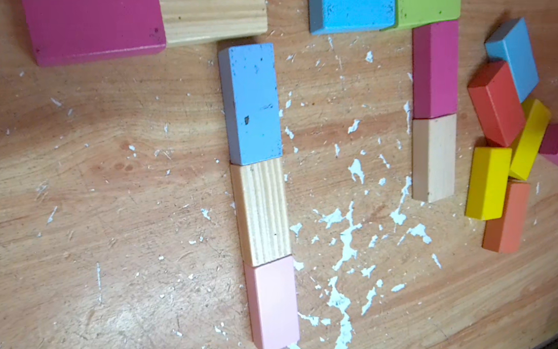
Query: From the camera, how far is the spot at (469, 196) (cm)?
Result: 34.5
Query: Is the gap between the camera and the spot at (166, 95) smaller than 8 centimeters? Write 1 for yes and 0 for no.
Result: 0
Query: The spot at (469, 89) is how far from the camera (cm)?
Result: 32.6
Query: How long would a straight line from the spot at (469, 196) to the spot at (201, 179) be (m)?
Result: 0.253
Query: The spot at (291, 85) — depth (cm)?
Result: 22.9
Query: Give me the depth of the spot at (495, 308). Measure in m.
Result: 0.397
